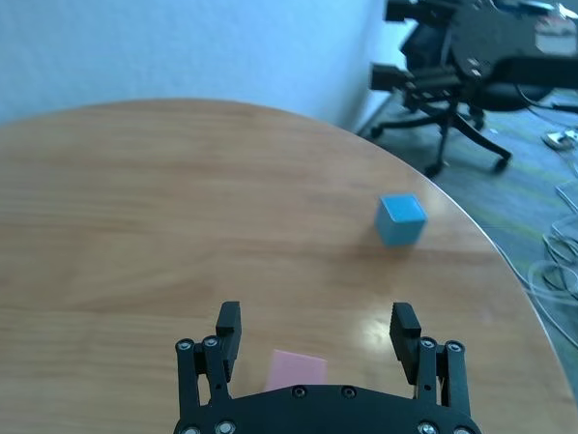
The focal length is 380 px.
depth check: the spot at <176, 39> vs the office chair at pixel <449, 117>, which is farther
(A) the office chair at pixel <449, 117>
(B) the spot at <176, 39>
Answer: (A)
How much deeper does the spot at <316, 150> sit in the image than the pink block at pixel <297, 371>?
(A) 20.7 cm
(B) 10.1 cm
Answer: (A)
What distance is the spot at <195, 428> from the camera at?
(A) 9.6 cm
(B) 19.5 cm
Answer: (A)
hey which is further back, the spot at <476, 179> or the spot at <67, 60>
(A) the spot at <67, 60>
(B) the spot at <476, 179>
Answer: (B)
